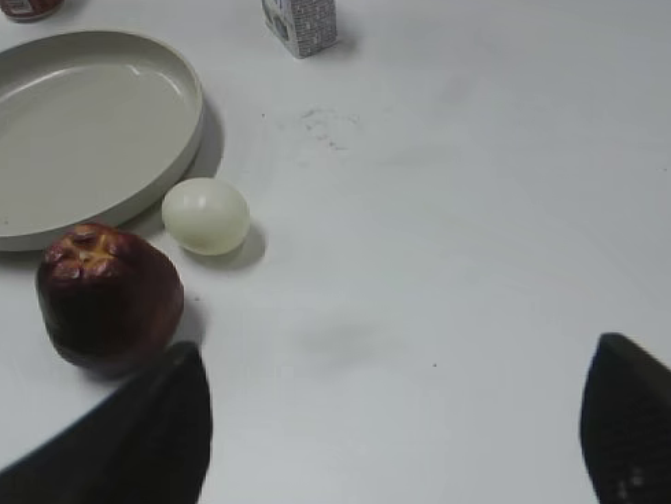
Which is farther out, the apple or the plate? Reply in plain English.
The plate, it's more distant.

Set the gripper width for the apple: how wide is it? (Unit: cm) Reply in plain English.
The apple: about 7.0 cm.

